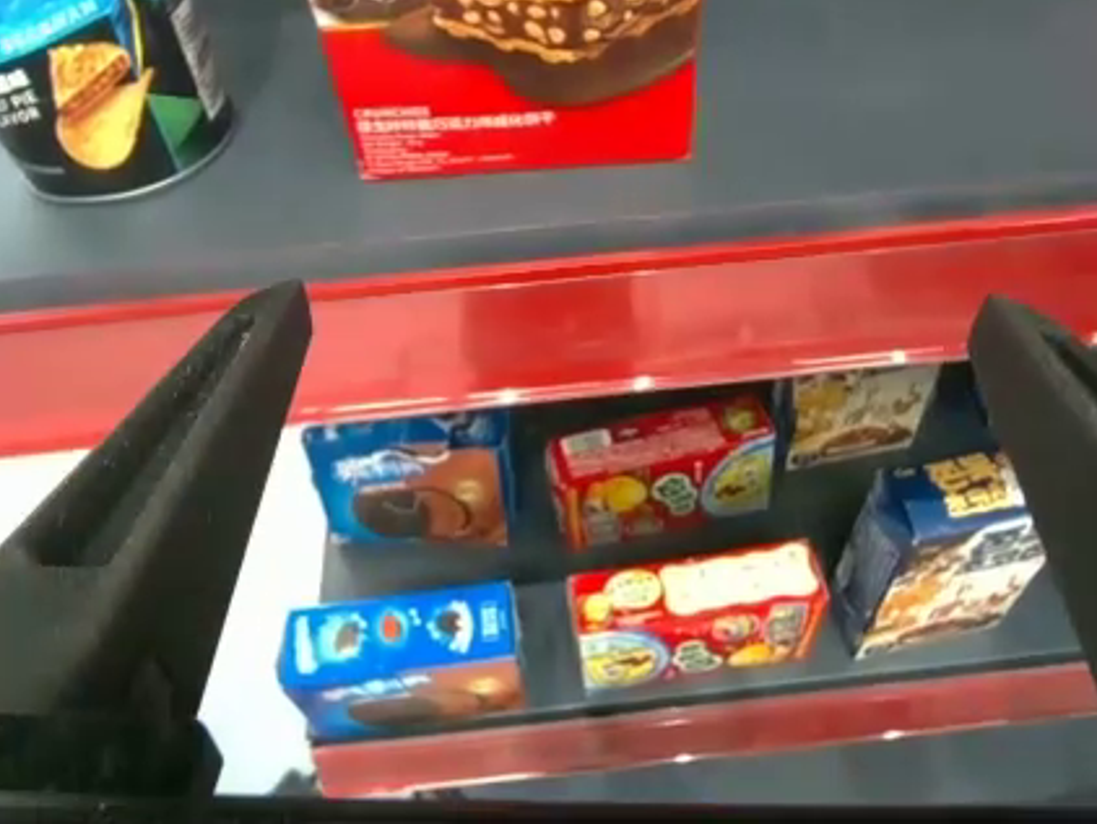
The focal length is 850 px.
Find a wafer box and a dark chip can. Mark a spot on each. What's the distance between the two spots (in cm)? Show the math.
Wafer box: pixel (510, 19), depth ≈ 20.7 cm
Dark chip can: pixel (53, 45), depth ≈ 20.7 cm
Gap across the image ≈ 11.3 cm
Depth gap = 20.7 − 20.7 = 0.0 cm
Distance = √(gap across the image² + depth gap²) = √(11.3² + 0.0²) = 11.3 cm
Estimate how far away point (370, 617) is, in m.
0.483
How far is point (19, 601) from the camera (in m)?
0.075
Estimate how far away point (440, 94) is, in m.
0.223
